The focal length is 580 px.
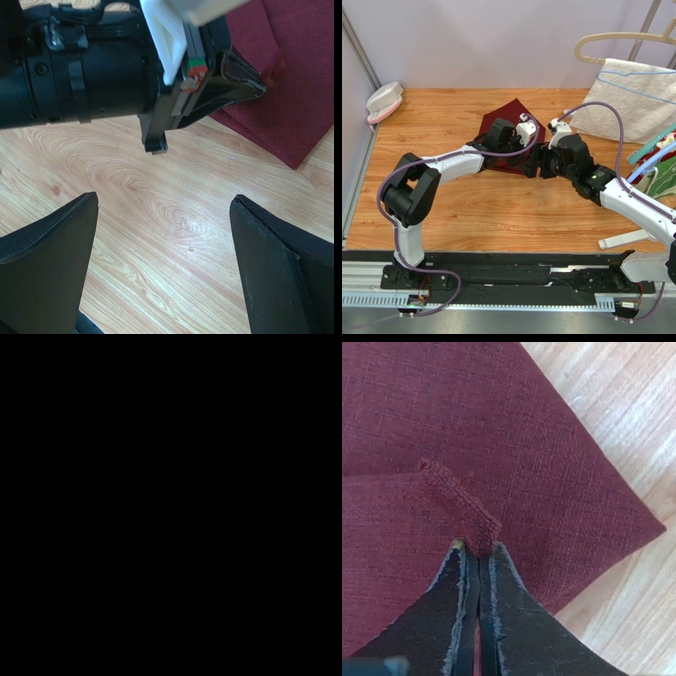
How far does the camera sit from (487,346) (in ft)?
0.660

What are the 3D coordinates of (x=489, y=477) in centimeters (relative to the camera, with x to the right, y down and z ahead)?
(-0.7, -1.1, 20.5)

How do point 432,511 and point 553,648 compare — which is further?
point 432,511

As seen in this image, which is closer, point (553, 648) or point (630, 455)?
point (553, 648)

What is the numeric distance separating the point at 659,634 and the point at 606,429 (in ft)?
0.254

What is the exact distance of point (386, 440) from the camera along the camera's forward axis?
0.206 meters

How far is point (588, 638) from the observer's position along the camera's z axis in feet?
0.711

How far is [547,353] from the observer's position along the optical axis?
21.5cm

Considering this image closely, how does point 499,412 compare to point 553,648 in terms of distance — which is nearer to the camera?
point 553,648

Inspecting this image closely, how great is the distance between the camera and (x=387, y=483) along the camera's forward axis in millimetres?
202

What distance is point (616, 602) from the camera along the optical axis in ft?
0.712

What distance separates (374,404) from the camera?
0.671 ft

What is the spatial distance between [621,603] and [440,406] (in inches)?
3.81

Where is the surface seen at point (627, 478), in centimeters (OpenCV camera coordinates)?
(4.3, -1.1, 21.7)

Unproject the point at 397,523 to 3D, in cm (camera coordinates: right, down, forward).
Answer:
(-3.9, 0.5, 20.3)

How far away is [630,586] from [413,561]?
3.12 inches

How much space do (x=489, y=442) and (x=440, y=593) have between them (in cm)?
10.4

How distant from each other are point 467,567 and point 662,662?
12.1 cm

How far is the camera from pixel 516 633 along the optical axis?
9.0cm

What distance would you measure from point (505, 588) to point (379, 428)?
4.46 inches

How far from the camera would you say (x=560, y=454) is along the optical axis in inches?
7.97
